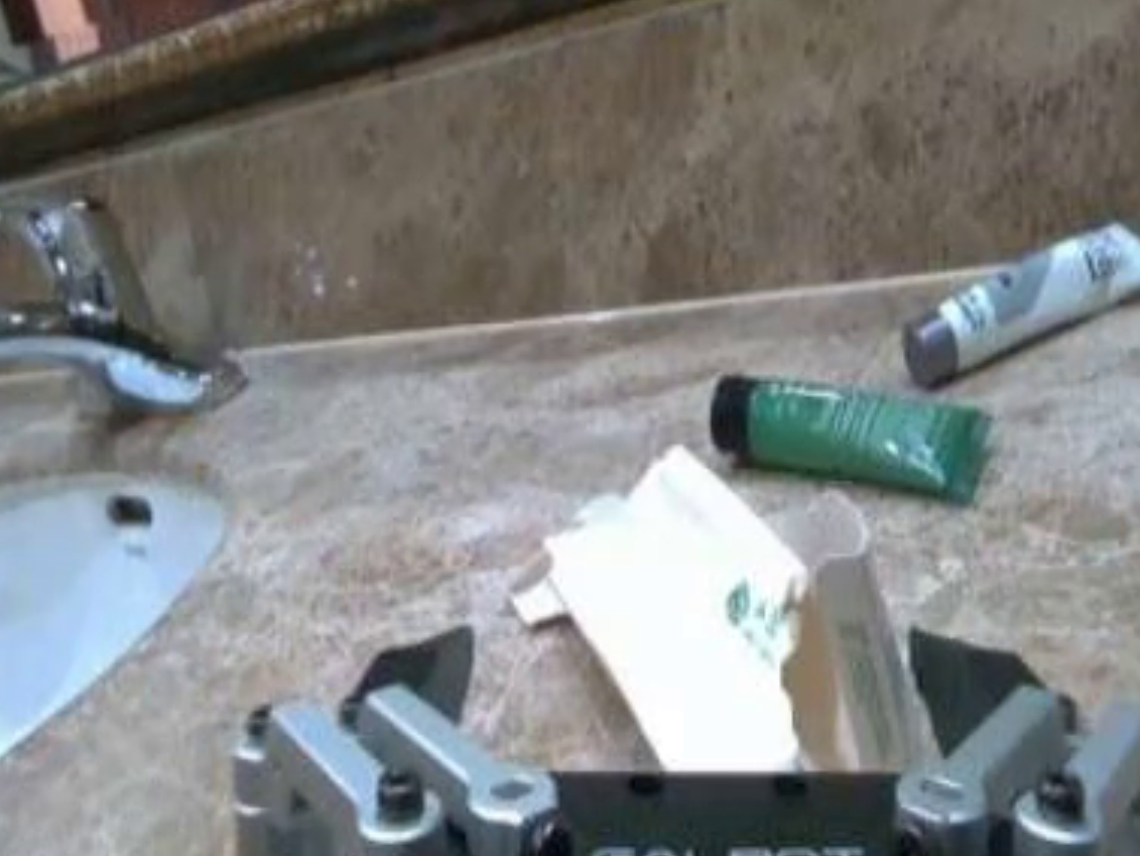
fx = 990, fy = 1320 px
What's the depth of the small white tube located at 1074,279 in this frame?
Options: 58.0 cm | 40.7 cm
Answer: 40.7 cm
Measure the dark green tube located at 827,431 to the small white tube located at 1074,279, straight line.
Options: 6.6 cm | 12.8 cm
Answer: 12.8 cm
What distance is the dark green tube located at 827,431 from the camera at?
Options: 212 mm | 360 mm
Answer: 360 mm
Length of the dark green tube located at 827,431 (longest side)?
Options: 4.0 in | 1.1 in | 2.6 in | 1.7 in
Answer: 4.0 in
